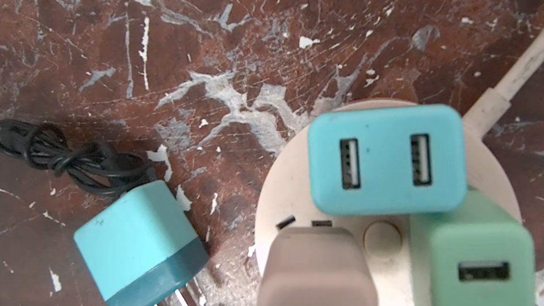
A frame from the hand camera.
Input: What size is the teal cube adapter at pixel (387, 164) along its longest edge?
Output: It measures roughly 40 mm.
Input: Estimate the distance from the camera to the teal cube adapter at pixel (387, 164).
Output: The teal cube adapter at pixel (387, 164) sits about 98 mm away.
